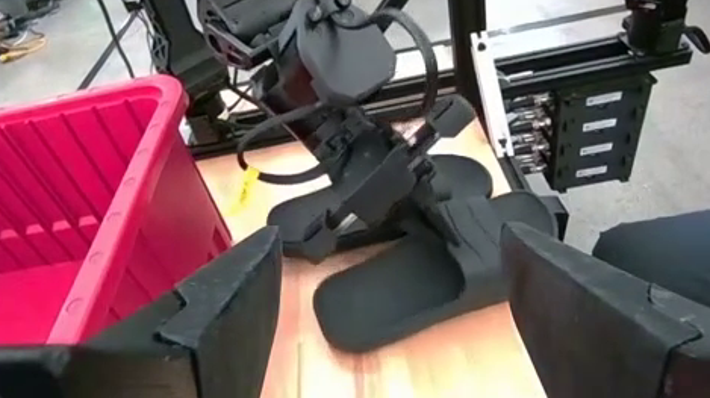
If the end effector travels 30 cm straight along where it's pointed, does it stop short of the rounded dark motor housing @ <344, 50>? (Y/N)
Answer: N
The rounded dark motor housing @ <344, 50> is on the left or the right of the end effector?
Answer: left
